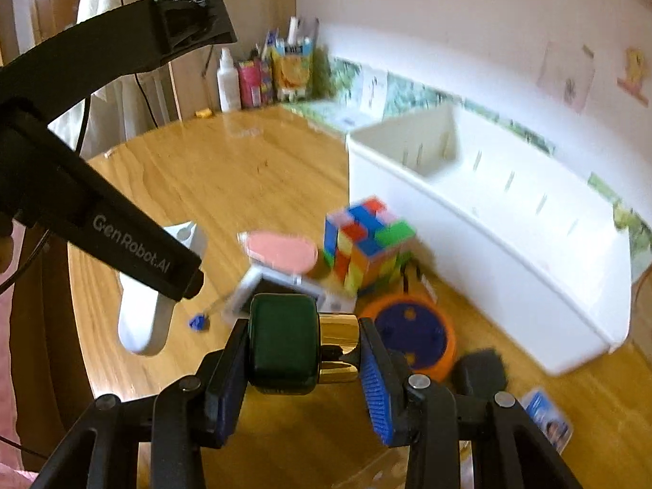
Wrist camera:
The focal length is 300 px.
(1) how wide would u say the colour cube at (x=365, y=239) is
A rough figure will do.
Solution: 8 cm.
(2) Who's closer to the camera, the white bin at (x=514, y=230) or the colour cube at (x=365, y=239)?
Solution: The colour cube.
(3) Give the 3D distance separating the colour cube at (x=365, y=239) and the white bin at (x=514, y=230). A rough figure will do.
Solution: 23 cm.
